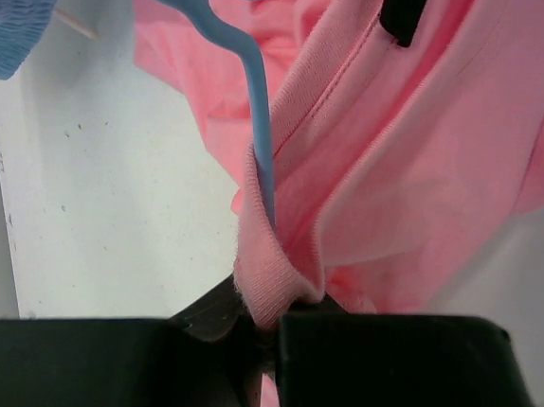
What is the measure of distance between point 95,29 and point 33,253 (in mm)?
319

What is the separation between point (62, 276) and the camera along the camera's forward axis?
18.44 inches

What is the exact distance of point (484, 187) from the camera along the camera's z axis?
6.66 inches

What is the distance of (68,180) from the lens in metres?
0.416

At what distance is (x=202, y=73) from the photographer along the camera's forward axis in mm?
244

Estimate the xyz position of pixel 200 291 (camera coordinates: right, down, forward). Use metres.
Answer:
(-0.063, 0.077, 0.326)

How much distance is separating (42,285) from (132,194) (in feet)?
0.863

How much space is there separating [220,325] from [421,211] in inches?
5.24

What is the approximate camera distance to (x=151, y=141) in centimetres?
32.6

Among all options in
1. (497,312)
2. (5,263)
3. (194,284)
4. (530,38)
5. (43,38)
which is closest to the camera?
(530,38)

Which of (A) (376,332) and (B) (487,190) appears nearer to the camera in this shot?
(A) (376,332)

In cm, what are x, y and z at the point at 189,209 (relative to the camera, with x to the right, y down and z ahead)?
(-7.0, 0.5, 31.5)

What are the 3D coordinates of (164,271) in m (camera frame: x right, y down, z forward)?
(-0.101, 0.064, 0.350)

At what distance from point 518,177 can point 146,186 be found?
0.945ft

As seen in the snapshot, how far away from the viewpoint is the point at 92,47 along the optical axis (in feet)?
1.144

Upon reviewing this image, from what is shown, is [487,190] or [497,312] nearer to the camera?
[487,190]

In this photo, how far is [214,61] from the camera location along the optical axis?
237 mm

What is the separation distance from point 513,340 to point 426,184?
0.102 meters

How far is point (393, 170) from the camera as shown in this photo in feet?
0.557

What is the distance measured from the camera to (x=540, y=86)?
15.7 centimetres

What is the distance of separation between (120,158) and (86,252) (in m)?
0.136

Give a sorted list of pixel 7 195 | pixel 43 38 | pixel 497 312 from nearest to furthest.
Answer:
pixel 497 312, pixel 43 38, pixel 7 195

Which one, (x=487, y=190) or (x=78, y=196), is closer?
(x=487, y=190)
